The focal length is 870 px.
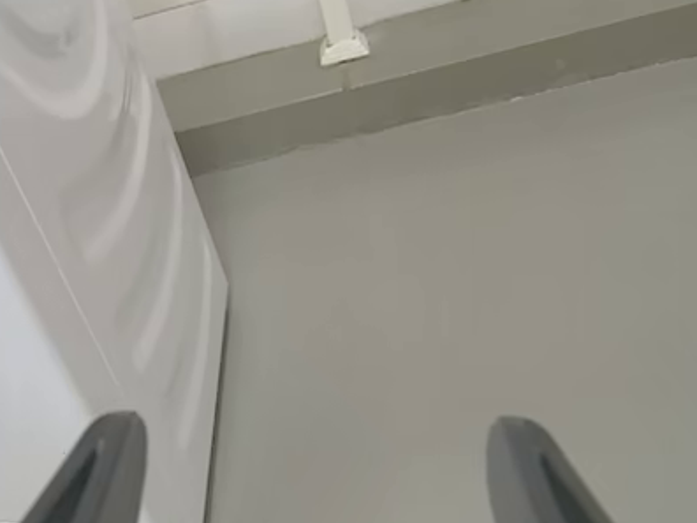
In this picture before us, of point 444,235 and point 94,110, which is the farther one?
point 444,235

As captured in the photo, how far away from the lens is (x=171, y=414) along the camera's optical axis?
0.658 meters

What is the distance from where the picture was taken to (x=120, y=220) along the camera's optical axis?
0.634 metres

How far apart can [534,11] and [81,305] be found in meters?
0.904

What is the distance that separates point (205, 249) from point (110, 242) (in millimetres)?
277

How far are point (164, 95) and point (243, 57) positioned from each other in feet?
0.434

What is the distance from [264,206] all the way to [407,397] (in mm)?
436

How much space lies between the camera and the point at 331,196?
1096mm

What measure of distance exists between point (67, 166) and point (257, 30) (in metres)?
0.773

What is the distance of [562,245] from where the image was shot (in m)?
0.889

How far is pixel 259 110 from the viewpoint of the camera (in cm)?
117.2

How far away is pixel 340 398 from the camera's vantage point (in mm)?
774

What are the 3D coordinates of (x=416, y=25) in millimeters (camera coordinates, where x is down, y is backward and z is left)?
(-342, -1296, -97)

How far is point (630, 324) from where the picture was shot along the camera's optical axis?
2.505 feet

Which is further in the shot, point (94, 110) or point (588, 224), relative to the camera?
point (588, 224)

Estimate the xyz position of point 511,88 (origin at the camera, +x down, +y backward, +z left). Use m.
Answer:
(-0.228, -1.189, -0.215)

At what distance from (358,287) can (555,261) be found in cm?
19.8

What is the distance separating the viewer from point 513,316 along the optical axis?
813mm

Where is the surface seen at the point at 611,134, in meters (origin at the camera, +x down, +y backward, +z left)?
(-0.147, -1.055, -0.307)

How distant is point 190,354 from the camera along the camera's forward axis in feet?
2.441
